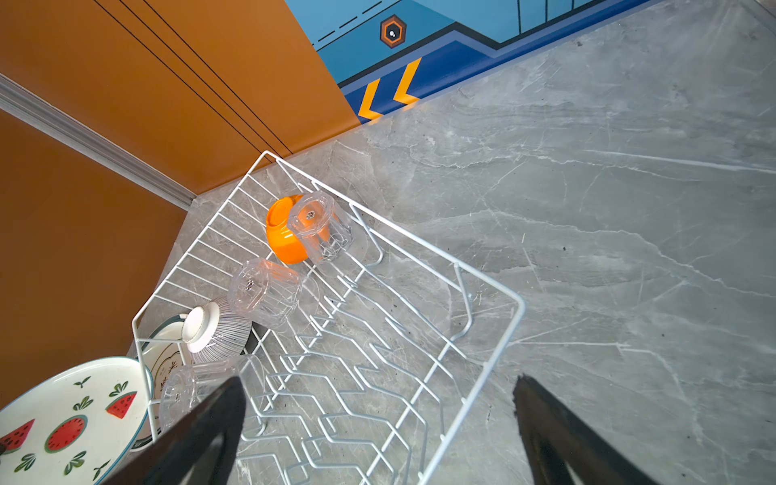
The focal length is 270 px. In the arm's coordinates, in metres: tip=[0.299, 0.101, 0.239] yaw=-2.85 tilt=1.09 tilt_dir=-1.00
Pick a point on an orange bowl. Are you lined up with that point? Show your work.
Orange bowl: at (287, 246)
Spot straight below the gripper: (485, 404)
Offset right in the image ≈ -0.242 m
Offset up in the image ≈ 0.201 m
Image right, in the arm's axes = (cos(yaw), sin(yaw)) = (cos(-2.85), sin(-2.85)) = (-0.958, -0.287)
Image up, in the arm's axes = (-sin(yaw), cos(yaw)) = (0.287, -0.958)
Move = offset right × image right + offset up × image up = -0.242 × (-0.958, -0.287) + 0.201 × (0.287, -0.958) = (0.290, -0.123) m
Target = tip + move = (0.299, 0.101) + (0.290, -0.123) = (0.589, -0.022) m
Length of the move = √(0.290² + (-0.123)²) = 0.315 m
Lined up (within 0.02 m)? 0.315 ≥ 0.02, so no
